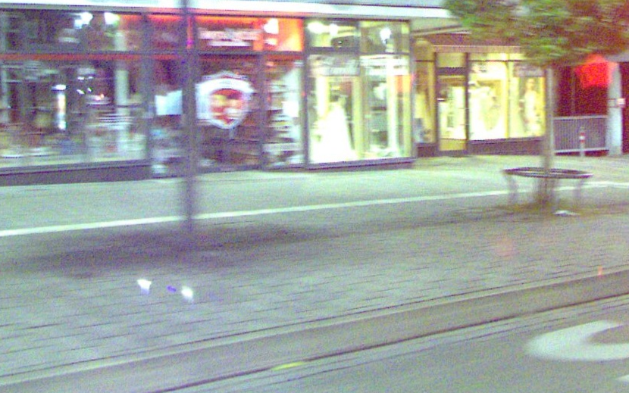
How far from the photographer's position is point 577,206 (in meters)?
11.6

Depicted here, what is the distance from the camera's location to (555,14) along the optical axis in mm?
10425

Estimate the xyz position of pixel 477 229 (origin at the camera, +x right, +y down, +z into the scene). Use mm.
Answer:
(1854, 342, 9363)

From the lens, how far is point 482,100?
24.8 meters

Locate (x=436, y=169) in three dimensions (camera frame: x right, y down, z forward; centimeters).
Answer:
(239, -56, 1576)

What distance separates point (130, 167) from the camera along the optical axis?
43.5 feet

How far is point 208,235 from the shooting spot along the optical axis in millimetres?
8176

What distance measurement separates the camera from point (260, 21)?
1603 centimetres

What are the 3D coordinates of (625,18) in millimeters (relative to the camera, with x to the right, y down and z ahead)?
(4054, -2304, 10606)

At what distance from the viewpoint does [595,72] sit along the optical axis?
94.4ft

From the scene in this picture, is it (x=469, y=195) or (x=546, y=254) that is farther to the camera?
(x=469, y=195)

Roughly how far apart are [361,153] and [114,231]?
8.85m

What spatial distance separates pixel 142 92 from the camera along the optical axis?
13.3 m

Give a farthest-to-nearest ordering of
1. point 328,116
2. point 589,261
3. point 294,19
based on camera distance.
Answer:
1. point 328,116
2. point 294,19
3. point 589,261

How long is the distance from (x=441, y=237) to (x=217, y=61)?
9595mm

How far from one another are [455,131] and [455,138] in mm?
519

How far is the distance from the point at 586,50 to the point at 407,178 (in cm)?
379

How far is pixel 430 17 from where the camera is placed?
18271 millimetres

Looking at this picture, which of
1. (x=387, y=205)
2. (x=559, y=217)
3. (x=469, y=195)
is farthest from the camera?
(x=469, y=195)

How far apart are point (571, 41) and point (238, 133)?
798 cm

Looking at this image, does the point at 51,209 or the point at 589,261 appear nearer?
the point at 589,261

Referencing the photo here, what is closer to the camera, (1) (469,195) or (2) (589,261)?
(2) (589,261)

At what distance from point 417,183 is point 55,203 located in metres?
6.44
